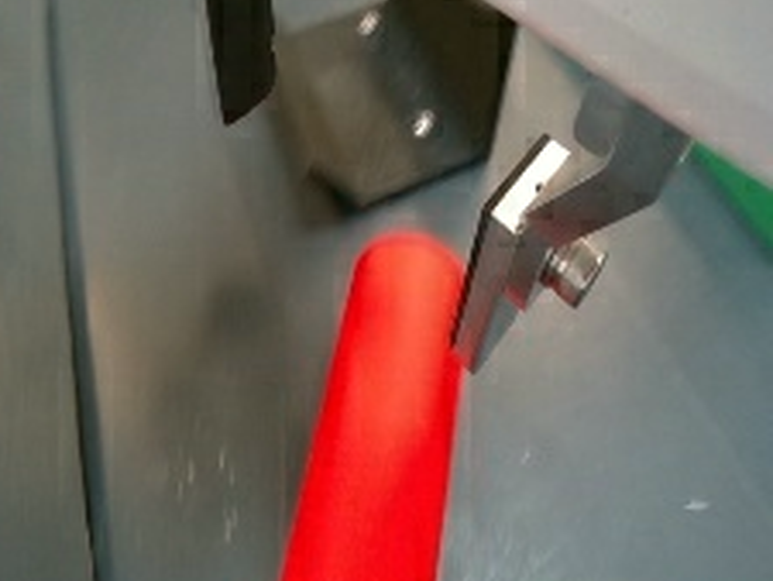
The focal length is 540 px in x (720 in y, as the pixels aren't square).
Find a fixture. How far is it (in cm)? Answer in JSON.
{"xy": [372, 97], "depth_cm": 30.8}
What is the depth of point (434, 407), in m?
0.182
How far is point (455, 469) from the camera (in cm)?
21.9
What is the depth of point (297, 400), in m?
0.236
